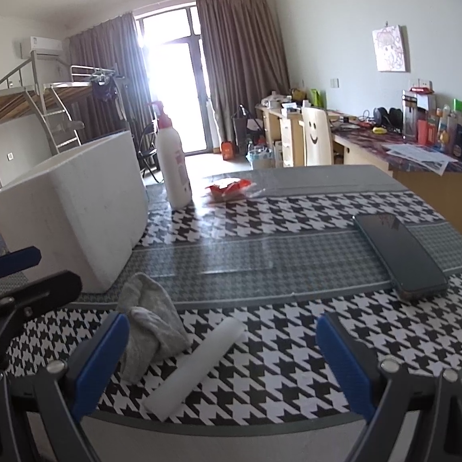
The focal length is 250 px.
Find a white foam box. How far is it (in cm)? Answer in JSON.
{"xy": [73, 210], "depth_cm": 21.7}
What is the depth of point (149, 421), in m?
0.147
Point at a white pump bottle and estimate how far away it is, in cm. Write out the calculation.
Position in the image: (173, 166)
Edge pixels: (157, 158), (183, 152)
Size in pixels = √((183 - 157)² + (158 - 152)²) = 27 px
True size ≈ 4.5 cm
Distance from the camera = focal length · true size / size in pixels = 250 · 4.5 / 27 = 41.7 cm
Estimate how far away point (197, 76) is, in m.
3.130
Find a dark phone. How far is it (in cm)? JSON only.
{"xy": [400, 254], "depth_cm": 23.5}
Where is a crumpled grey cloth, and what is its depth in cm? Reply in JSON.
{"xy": [151, 327], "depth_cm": 19.4}
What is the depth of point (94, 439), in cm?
13.0
